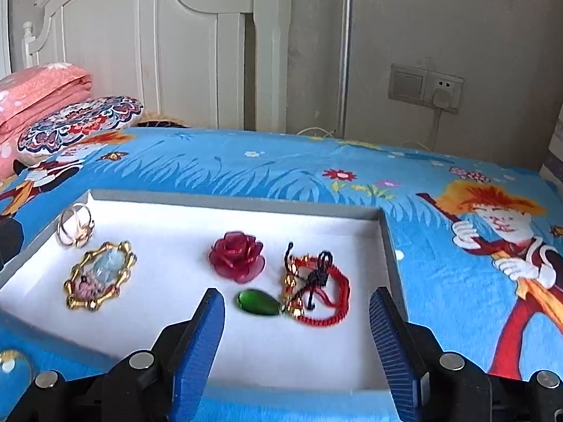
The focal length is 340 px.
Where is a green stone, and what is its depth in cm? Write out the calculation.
Position in the image: (250, 300)
Endpoints: (236, 297), (281, 308)
Apparent size = √((281 − 236)² + (308 − 297)²) = 46 px
Physical size ≈ 3.1 cm
Depth = focal length × physical size / apparent size = 340 × 3.1 / 46 = 22.9 cm
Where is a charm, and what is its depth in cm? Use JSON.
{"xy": [96, 278], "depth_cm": 21.6}
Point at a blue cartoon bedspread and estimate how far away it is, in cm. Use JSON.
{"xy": [499, 268], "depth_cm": 26.5}
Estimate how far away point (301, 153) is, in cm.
46.4
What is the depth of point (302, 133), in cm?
89.7
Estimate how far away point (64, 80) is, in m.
0.950
